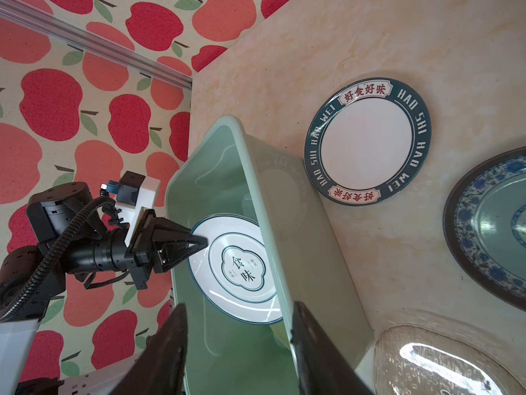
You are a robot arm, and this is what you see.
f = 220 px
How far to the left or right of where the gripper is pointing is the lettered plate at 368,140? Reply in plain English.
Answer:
To be in line with the lettered plate at 368,140, the fingertips should slide 20.2 centimetres to the right.
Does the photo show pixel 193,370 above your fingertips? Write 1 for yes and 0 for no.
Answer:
0.
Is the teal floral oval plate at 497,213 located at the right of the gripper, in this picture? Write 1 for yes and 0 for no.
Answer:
1
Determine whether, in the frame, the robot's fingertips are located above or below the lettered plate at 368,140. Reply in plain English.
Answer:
In the frame, the robot's fingertips are below the lettered plate at 368,140.
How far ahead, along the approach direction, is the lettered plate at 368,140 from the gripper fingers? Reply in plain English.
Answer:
In the gripper's forward direction, the gap from the tips to the lettered plate at 368,140 measures 27.9 centimetres.
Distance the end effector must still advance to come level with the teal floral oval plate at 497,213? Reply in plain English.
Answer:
In the pointing direction, the distance still to close between the jaws and the teal floral oval plate at 497,213 is 14.1 centimetres.
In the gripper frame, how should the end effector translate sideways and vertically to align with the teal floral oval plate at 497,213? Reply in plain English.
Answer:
The sideways and vertical offset from the gripper's axis to the teal floral oval plate at 497,213 is 27.8 centimetres to the right and 3.8 centimetres down.
